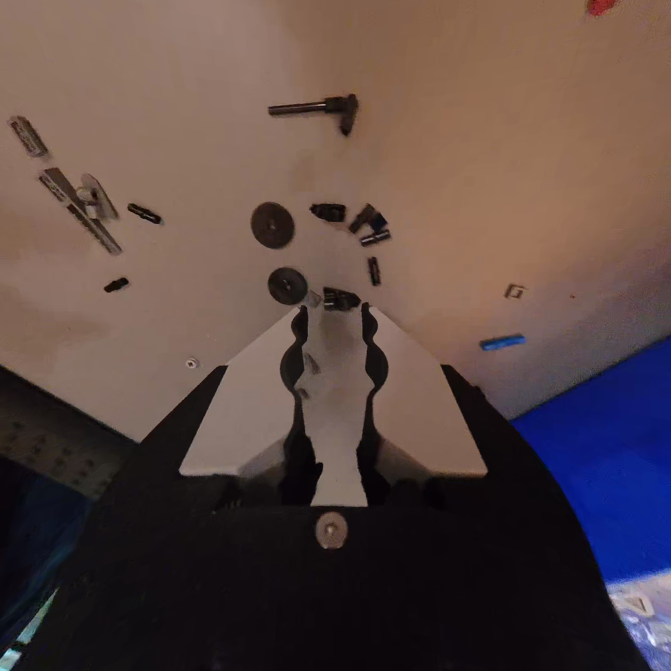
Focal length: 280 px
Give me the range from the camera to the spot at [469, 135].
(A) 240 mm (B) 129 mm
(B)
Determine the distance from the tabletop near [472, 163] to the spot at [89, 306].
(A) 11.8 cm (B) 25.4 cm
(B)
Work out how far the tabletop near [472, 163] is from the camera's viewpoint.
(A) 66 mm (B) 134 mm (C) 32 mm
(B)
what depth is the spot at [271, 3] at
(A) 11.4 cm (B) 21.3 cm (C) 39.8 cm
(A)
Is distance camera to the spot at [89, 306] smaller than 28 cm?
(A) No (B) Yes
(B)
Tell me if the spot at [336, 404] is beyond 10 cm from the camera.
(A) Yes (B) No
(A)
